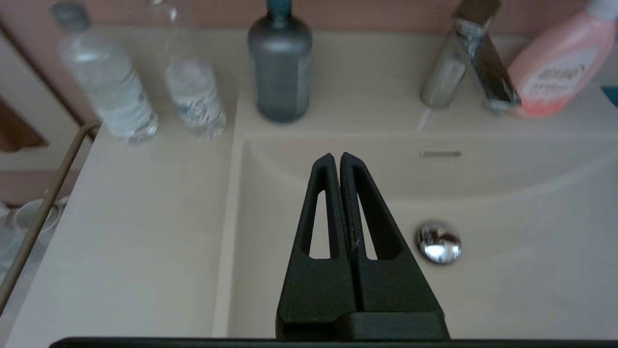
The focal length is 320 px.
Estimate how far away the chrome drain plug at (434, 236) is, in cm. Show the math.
Real size ≈ 7.1 cm
Endpoints: (421, 223), (456, 258)
Size in pixels = √((456 - 421)² + (258 - 223)²) = 49 px
Distance from the camera = focal length · real size / size in pixels = 320 · 7.1 / 49 = 46.4 cm
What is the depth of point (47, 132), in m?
0.593
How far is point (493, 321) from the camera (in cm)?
42.8
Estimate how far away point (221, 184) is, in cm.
45.1
